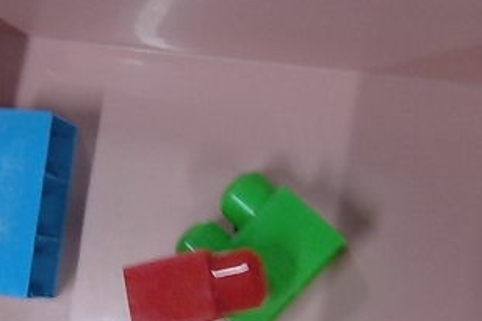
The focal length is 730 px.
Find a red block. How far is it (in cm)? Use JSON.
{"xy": [199, 287], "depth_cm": 30.9}
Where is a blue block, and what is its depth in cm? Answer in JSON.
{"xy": [22, 151], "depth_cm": 37.4}
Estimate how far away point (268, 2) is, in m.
0.303
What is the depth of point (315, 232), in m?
0.331
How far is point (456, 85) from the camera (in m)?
0.349
